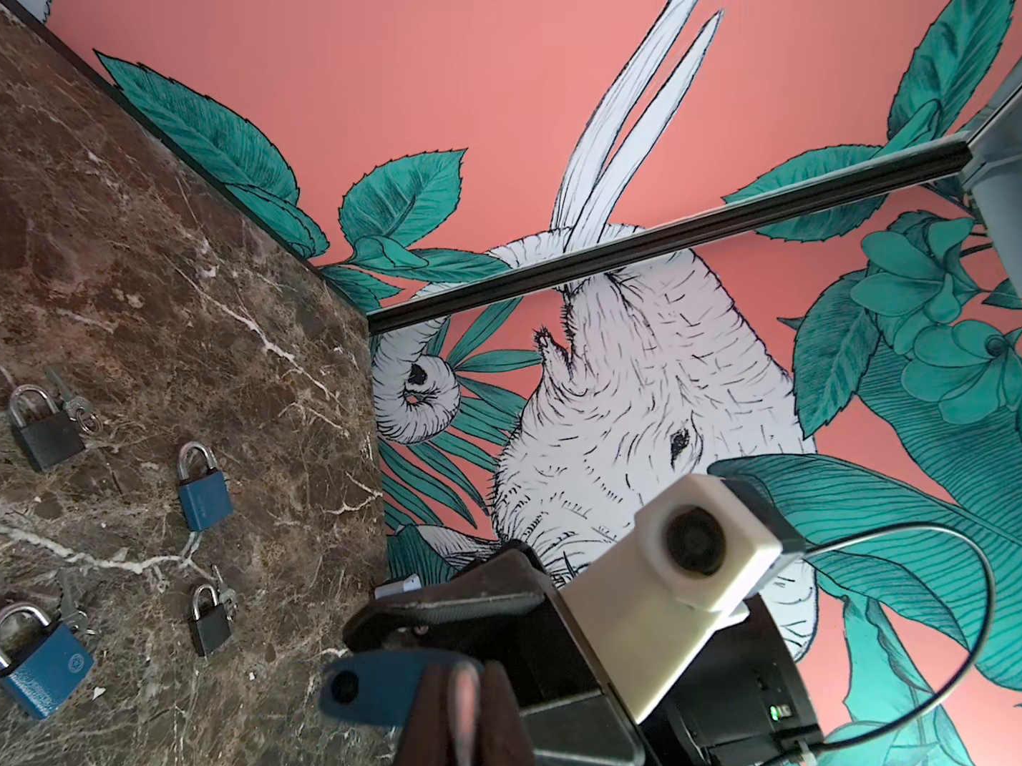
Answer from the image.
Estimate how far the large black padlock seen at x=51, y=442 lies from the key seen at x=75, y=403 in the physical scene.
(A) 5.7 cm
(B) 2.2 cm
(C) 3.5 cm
C

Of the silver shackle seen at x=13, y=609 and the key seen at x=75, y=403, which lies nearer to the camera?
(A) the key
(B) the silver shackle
B

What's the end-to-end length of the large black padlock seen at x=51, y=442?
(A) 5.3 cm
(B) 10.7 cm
A

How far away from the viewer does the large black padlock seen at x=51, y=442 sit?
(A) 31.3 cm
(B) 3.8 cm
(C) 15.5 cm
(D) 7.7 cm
A

